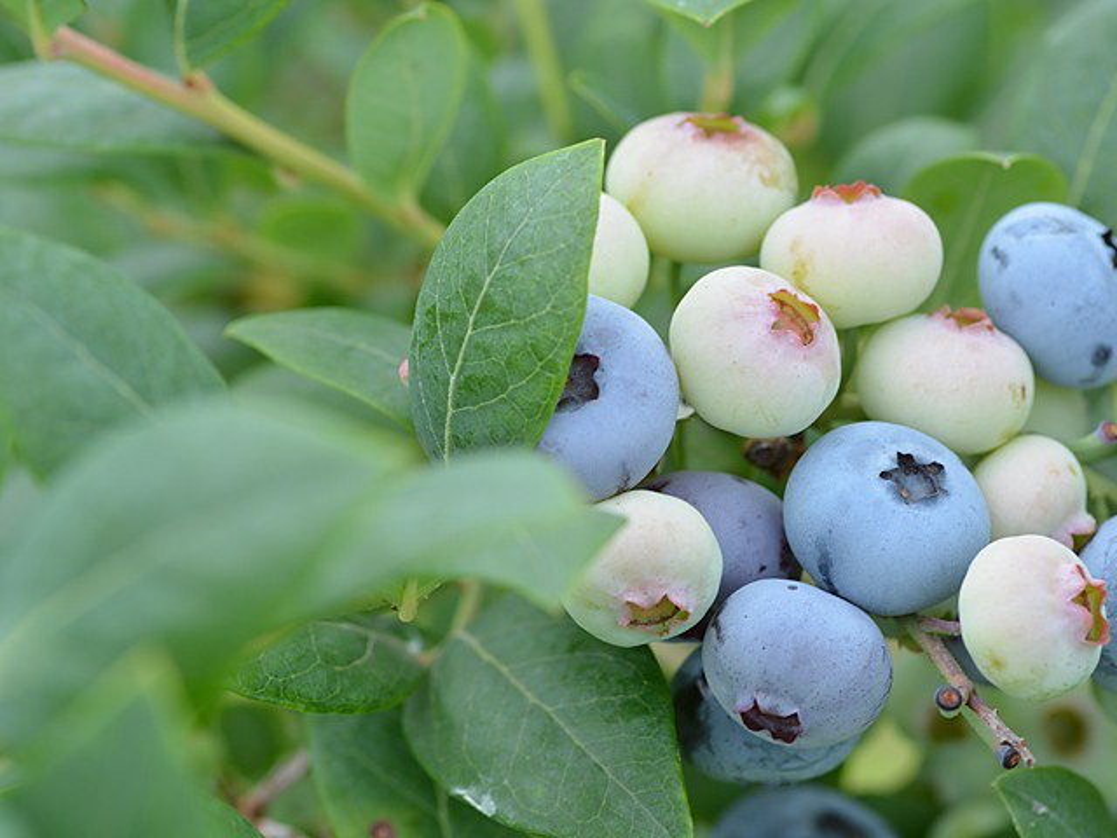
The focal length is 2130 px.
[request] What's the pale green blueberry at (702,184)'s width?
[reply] 16 millimeters.
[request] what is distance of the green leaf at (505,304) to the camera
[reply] 155 millimeters.
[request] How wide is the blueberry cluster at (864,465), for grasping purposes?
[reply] 46 millimeters.
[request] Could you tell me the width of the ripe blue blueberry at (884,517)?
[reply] 15 millimeters.
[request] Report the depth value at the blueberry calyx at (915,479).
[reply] 160 millimeters.
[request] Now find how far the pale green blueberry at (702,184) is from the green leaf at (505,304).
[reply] 30 millimeters.
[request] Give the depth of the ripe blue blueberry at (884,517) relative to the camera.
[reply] 158 millimeters.
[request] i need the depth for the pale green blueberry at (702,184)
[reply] 177 millimeters.
